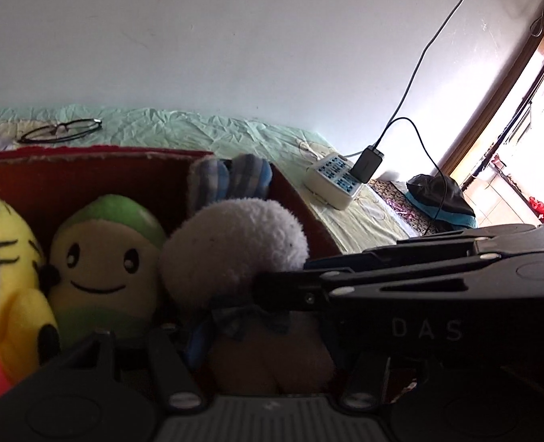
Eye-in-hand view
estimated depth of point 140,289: 5.4 inches.
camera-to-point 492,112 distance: 43.0 inches.
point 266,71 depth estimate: 22.8 inches.
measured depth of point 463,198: 43.0 inches.
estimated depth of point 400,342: 2.7 inches.
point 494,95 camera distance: 41.9 inches.
